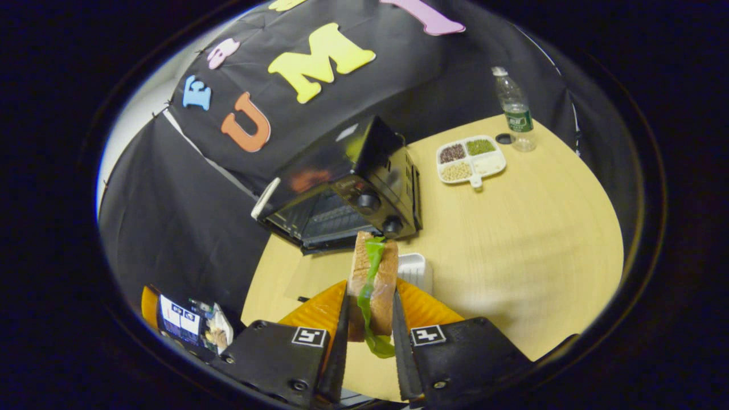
Q: distance camera pixel <417, 104>
(Unit: cm) Roughly is fine. Digits only.
A: 49
Q: Pixel <409, 307> is less than 6 centimetres from camera, true? Reply YES or NO.
A: NO
Q: Identify the one closer to the camera: pixel <429, 109> or pixel <421, 277>.
A: pixel <421, 277>
